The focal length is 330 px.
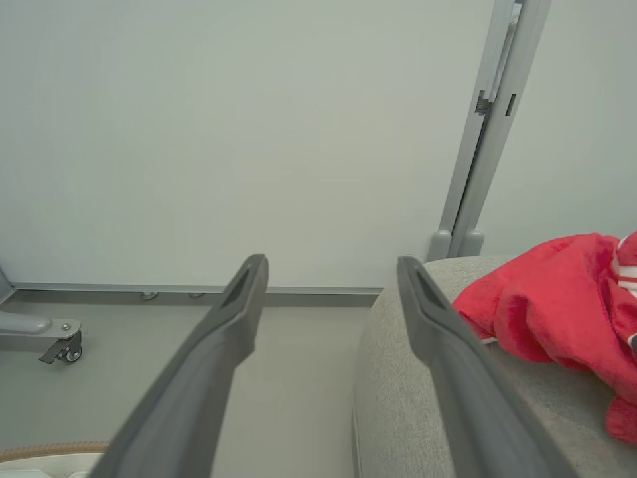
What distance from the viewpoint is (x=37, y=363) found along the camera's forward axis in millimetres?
641

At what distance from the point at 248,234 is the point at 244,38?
34.6 cm

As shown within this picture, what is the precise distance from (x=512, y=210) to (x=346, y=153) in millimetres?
361

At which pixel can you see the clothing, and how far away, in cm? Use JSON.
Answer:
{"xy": [572, 313], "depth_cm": 20.3}

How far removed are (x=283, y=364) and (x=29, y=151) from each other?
2.011ft

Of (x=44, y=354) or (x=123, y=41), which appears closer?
(x=123, y=41)

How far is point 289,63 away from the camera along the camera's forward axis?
506 mm

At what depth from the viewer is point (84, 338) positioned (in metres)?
0.700

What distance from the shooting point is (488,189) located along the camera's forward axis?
0.623m

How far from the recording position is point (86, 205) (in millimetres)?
626

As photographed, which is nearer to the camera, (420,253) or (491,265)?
(491,265)

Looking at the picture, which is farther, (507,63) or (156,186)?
(156,186)

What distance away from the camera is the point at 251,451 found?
521 millimetres

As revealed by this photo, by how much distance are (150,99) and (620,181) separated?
87.2 centimetres

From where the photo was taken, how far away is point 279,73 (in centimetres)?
51.2

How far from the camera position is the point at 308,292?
2.473 ft

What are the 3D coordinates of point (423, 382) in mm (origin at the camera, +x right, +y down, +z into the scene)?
(91, 125, 282)

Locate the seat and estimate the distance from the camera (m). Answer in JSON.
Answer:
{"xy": [400, 392], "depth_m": 0.297}

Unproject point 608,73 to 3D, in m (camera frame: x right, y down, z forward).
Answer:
(0.476, -0.272, 0.511)
